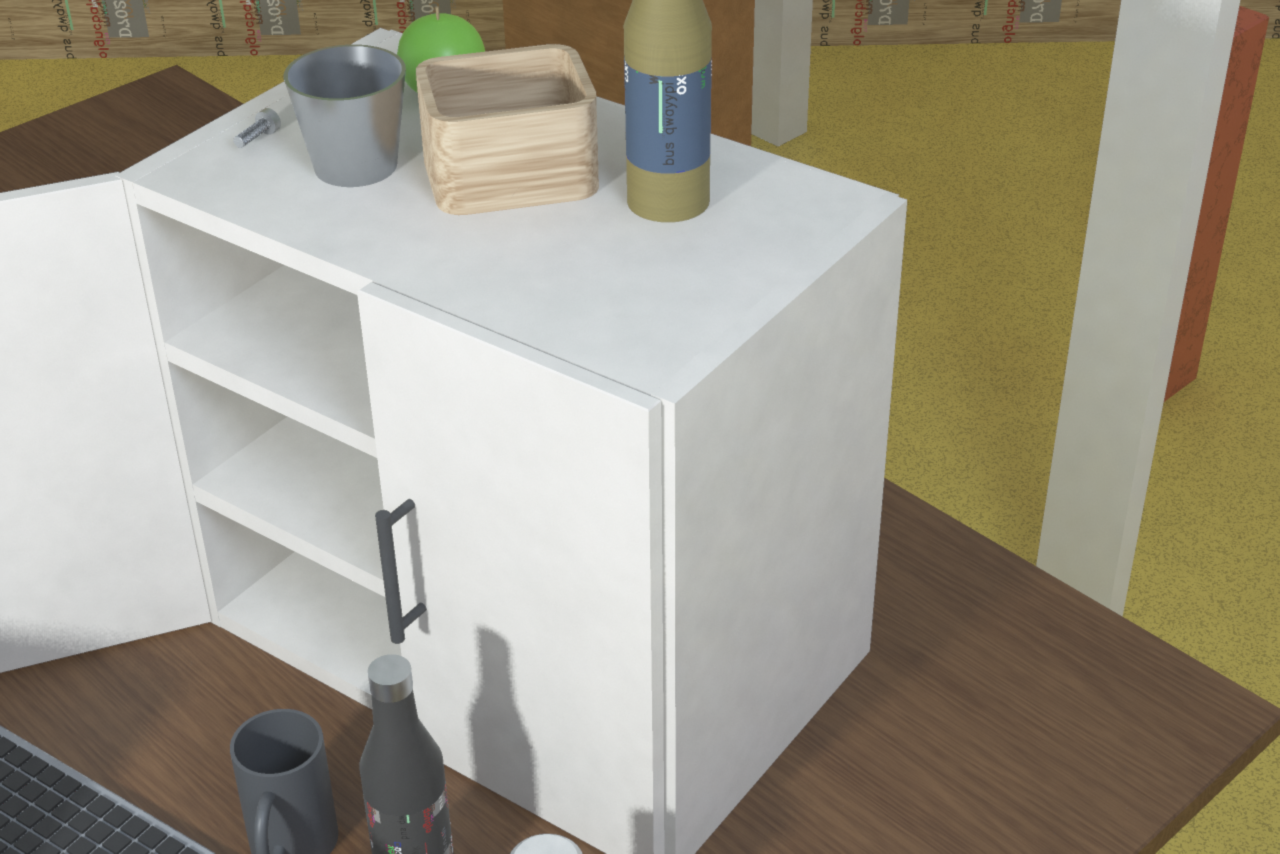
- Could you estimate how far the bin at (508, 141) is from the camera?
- 1.35 m.
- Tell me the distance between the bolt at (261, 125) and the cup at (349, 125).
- 0.12 m.
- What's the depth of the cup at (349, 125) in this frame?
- 1.37 m.
